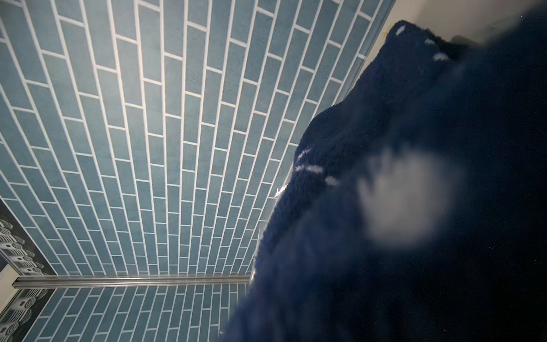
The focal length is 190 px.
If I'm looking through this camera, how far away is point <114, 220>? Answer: Its depth is about 25.1 inches.
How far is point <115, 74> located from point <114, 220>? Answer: Close to 18.0 inches.
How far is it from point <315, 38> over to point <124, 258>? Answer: 38.1 inches
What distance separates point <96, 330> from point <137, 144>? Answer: Approximately 27.9 inches.
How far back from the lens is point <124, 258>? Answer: It's about 30.1 inches away.
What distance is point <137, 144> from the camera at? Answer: Close to 19.7 inches.
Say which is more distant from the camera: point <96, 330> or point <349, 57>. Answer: Point <96, 330> is the more distant one.
